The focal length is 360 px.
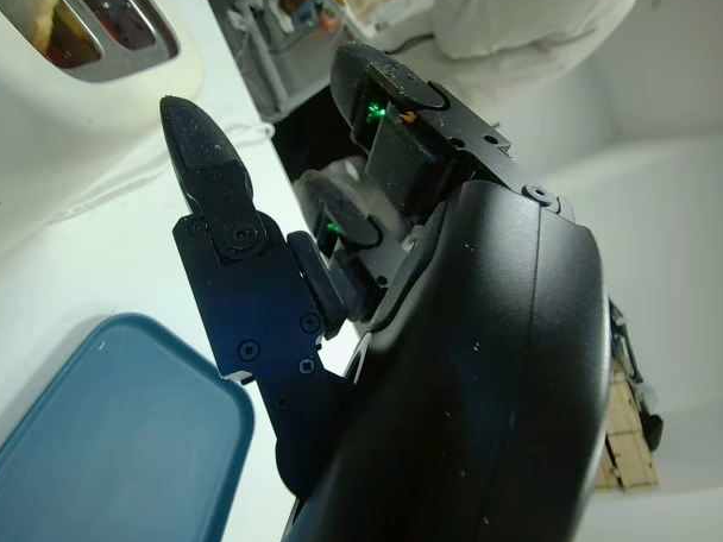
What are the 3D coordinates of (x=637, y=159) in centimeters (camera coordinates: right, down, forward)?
(203.3, -81.8, 262.5)

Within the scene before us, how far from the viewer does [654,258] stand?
2725mm

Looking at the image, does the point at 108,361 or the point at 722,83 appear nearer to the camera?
the point at 108,361

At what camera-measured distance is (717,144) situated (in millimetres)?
2372

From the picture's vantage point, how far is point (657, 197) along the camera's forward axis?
2628 mm

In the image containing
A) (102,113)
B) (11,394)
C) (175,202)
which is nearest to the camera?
(102,113)

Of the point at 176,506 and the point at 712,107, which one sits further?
the point at 712,107

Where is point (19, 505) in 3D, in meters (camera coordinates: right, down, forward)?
(-0.180, 0.124, 0.179)

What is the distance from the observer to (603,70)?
257.6 cm

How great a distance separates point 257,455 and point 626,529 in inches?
132.21

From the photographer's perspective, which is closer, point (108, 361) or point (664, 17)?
point (108, 361)

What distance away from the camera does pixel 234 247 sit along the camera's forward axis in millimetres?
77

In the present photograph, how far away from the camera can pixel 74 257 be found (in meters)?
0.24

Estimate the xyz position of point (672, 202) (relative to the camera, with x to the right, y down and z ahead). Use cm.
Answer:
(225.2, -49.6, 258.7)

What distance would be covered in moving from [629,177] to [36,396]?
133.80 inches

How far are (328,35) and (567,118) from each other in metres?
1.93

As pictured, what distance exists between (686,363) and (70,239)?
12.378 feet

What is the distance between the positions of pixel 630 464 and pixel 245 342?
358.0 cm

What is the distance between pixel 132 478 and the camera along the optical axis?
233mm

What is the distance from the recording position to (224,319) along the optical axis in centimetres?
7.3

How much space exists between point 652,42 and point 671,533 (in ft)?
11.03

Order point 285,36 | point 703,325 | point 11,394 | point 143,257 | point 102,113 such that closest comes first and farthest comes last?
point 102,113, point 11,394, point 143,257, point 285,36, point 703,325

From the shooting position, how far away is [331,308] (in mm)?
77
